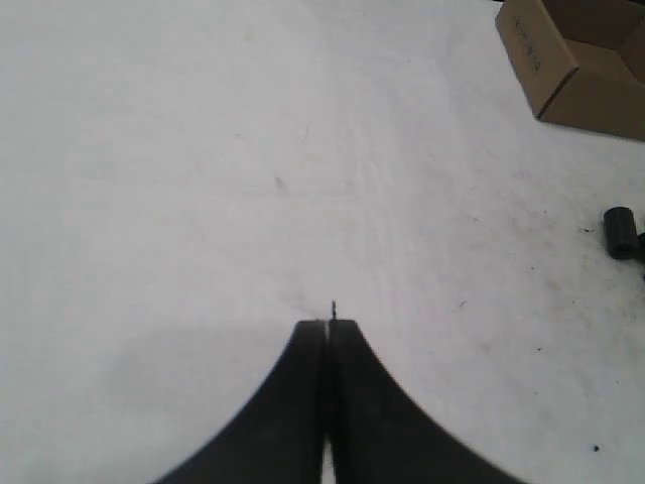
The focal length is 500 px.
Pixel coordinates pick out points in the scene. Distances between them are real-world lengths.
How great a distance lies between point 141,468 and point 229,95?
0.223 meters

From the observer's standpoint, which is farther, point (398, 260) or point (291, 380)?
point (398, 260)

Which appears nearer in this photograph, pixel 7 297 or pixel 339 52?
pixel 7 297

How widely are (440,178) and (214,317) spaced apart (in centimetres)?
17.5

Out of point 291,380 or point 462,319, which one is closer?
point 291,380

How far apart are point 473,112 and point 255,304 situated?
0.790ft

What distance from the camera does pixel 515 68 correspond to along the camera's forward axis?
17.51 inches

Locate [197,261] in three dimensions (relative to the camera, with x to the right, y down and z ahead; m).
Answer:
(-0.062, 0.020, 0.244)

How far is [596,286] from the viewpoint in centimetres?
29.9

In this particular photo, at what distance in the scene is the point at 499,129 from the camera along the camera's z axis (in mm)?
378

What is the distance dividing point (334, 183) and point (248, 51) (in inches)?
5.15

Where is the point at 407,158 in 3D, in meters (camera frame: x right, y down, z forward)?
(0.056, -0.041, 0.330)

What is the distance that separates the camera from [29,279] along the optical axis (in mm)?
219

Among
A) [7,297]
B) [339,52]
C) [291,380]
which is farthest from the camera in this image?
[339,52]

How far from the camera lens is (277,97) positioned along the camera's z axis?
0.337 metres

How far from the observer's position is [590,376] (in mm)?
259

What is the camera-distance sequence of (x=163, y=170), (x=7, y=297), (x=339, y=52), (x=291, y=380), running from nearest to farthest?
(x=291, y=380)
(x=7, y=297)
(x=163, y=170)
(x=339, y=52)

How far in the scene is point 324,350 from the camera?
0.102m

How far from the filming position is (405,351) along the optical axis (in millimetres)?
241

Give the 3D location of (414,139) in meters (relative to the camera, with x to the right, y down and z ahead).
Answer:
(0.063, -0.056, 0.344)

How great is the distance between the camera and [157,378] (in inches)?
8.11

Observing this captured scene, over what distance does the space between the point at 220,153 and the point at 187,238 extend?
6.4 centimetres

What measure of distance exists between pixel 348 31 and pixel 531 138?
0.169 m
